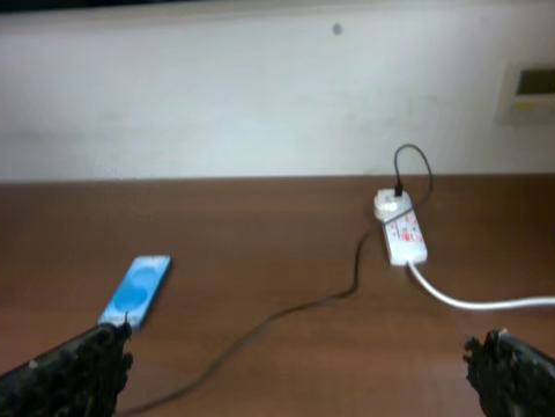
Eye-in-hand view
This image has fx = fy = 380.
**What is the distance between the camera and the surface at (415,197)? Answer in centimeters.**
It's 82.3 centimeters away.

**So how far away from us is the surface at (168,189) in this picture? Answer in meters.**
It's 0.956 meters away.

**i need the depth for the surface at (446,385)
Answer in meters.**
About 0.478 meters from the camera.

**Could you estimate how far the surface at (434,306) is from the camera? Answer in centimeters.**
Approximately 58.1 centimeters.

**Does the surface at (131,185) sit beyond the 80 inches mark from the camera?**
nope

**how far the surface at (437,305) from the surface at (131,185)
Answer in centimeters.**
About 77.4 centimeters.

